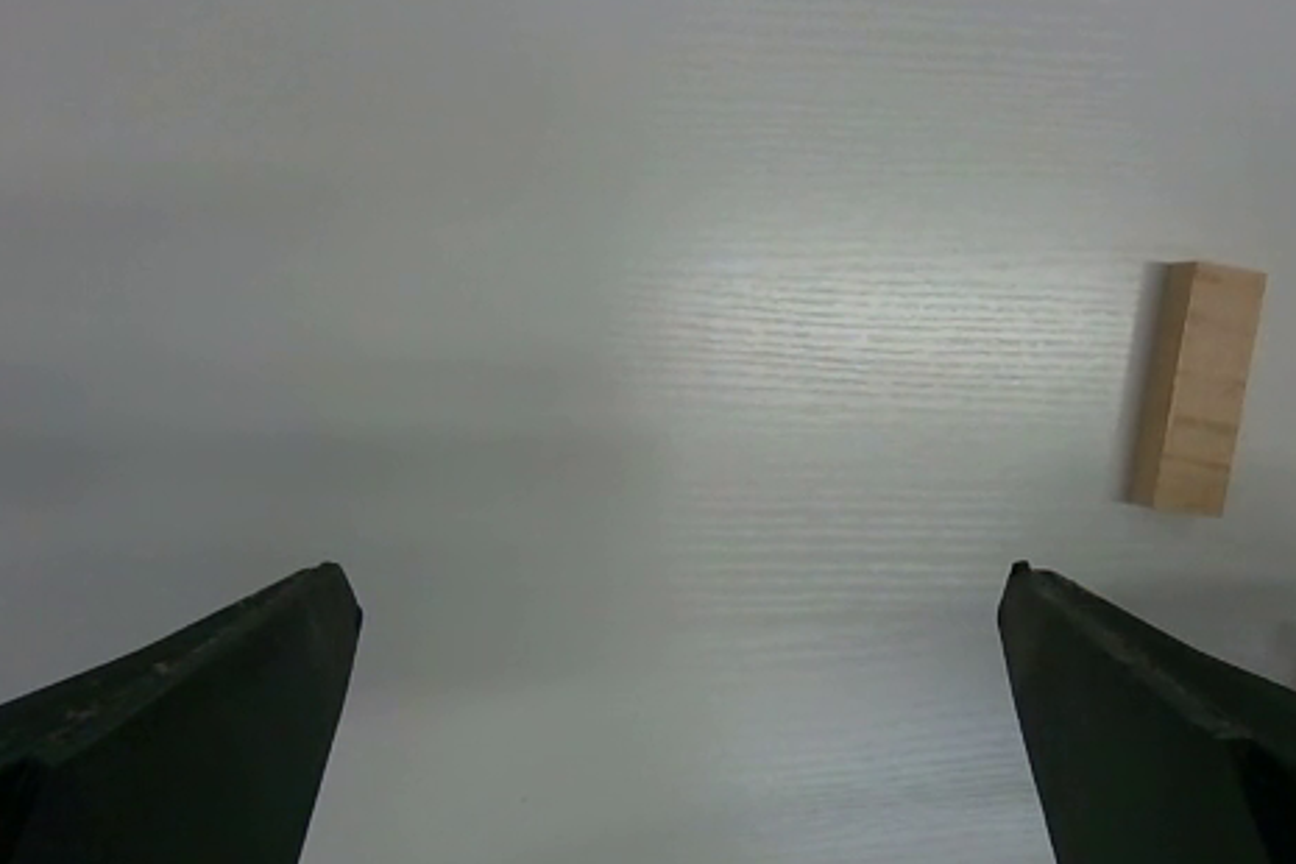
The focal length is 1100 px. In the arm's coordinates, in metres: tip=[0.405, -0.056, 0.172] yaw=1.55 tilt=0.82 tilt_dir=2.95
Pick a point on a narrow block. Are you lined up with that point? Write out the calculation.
Narrow block: at (1208, 319)
Going straight down, the gripper lands at: (590, 482)
Gap right in the image ≈ 0.183 m
Gap up in the image ≈ 0.046 m
Image right, in the arm's axes = (cos(yaw), sin(yaw)) = (cos(1.55), sin(1.55)) = (0.021, 1.000)
Image up, in the arm's axes = (-sin(yaw), cos(yaw)) = (-1.000, 0.021)
Move = gap right × image right + gap up × image up = 0.183 × (0.021, 1.000) + 0.046 × (-1.000, 0.021) = (-0.042, 0.184) m
Goal = tip + move = (0.405, -0.056) + (-0.042, 0.184) = (0.363, 0.128) m
Distance to move = √((-0.042)² + 0.184²) = 0.189 m
Lined up (within 0.02 m)? 0.189 ≥ 0.02, so no
